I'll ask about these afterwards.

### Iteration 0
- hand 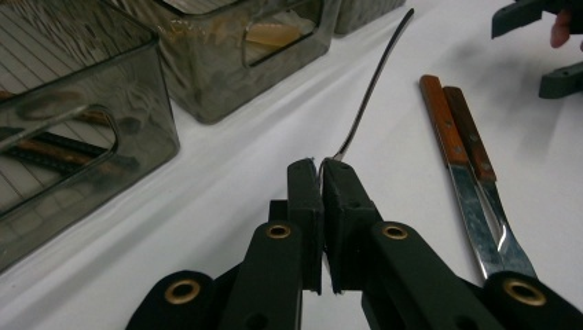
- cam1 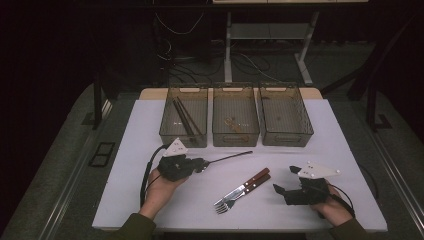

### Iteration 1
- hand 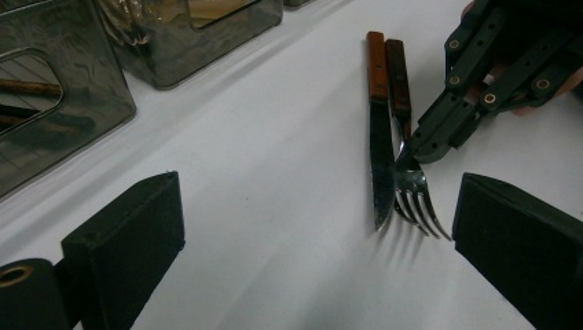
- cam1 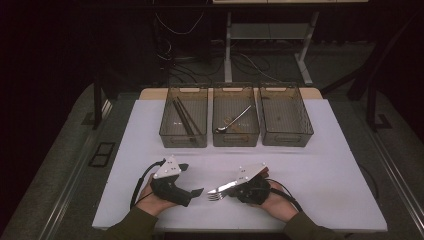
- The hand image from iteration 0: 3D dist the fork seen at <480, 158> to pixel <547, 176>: 60 millimetres
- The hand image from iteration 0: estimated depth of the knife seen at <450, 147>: 208 millimetres
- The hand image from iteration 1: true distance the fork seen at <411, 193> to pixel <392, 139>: 46 millimetres
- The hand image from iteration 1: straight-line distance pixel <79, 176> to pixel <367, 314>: 165 millimetres
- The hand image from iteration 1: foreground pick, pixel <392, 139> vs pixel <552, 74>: pixel <552, 74>
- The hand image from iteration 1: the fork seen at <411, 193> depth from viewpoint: 168 millimetres
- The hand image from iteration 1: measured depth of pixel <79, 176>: 163 millimetres
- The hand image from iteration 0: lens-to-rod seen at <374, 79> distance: 262 millimetres
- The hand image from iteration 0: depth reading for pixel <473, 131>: 220 millimetres
